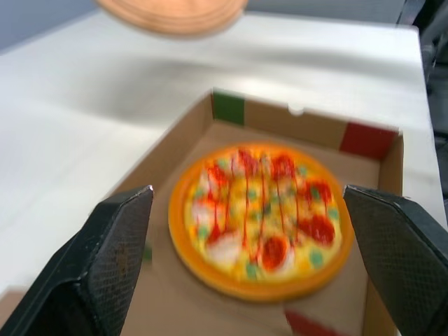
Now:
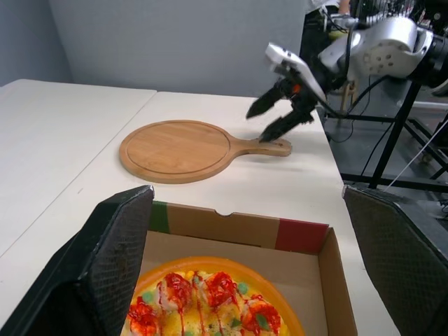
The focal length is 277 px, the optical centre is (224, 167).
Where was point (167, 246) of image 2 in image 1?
[240, 138]
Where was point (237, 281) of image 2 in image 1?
[299, 165]
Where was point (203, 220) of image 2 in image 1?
[275, 117]
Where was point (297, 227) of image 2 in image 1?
[364, 131]
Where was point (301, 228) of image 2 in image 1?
[369, 132]
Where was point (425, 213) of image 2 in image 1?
on the gripper
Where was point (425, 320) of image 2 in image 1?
on the gripper
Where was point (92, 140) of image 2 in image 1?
[182, 52]
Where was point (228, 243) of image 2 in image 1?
[295, 142]
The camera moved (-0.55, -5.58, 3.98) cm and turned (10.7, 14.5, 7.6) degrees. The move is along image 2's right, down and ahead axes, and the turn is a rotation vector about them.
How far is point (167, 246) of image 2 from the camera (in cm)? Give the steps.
Match in image 1: (240, 138)
Lens distortion: small
With the camera's turn undone = (240, 138) rotated by (-10.7, -14.5, -7.6) degrees = (169, 193)
Parallax in y = 193 - 246 = -53 px
Pixels from centre = 193 - 167 = 26 px
Depth = (focal length × move down - pixels from centre × move ahead) / parallax = (277 × (-5.58) - 26 × 3.98) / (-53) = (-1545.66 - 103.48) / (-53) = -1649.14 / (-53) = 31.1 cm
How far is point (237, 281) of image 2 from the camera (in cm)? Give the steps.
Match in image 1: (299, 165)
Lens distortion: small
With the camera's turn undone = (299, 165) rotated by (-10.7, -14.5, -7.6) degrees = (230, 211)
Parallax in y = 211 - 281 = -70 px
Pixels from centre = 211 - 167 = 44 px
Depth = (focal length × move down - pixels from centre × move ahead) / parallax = (277 × (-5.58) - 44 × 3.98) / (-70) = (-1545.66 - 175.12) / (-70) = -1720.78 / (-70) = 24.6 cm
